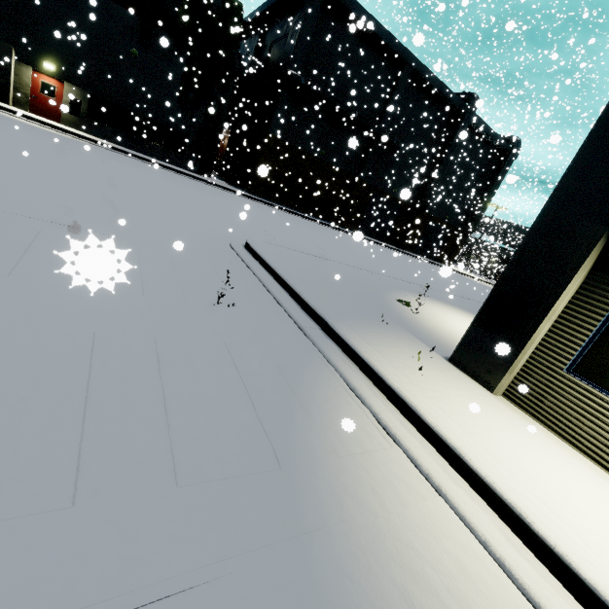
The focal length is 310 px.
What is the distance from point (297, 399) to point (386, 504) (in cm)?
131

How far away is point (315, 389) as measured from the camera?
150 inches

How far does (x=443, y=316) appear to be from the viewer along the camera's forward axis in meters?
9.60

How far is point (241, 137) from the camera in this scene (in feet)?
104

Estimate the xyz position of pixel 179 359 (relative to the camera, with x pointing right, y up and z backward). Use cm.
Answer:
(-135, -59, -335)

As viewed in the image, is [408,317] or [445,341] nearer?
[445,341]

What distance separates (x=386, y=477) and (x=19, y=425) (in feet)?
9.62

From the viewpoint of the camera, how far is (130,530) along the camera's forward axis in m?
1.80

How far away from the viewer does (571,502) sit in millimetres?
3199

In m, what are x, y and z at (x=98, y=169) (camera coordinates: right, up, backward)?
(-7.78, 5.09, -11.77)

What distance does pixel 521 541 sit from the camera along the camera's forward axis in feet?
8.95

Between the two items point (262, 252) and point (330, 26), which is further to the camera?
point (330, 26)

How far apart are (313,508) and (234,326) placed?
2.71 metres

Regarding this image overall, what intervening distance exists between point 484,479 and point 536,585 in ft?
2.56

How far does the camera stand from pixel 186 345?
3627 millimetres

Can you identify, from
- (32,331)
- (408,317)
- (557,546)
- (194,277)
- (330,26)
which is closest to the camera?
(557,546)

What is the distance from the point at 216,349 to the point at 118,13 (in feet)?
82.0

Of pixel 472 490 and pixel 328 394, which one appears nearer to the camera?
pixel 472 490

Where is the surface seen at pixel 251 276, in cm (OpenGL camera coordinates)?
(-118, 61, -691)

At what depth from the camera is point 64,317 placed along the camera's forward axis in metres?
3.26

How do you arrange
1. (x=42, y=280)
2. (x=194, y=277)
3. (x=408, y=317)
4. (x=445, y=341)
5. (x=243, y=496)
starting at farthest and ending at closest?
(x=408, y=317), (x=445, y=341), (x=194, y=277), (x=42, y=280), (x=243, y=496)

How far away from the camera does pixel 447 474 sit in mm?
3164

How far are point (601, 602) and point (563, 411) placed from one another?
2.86m
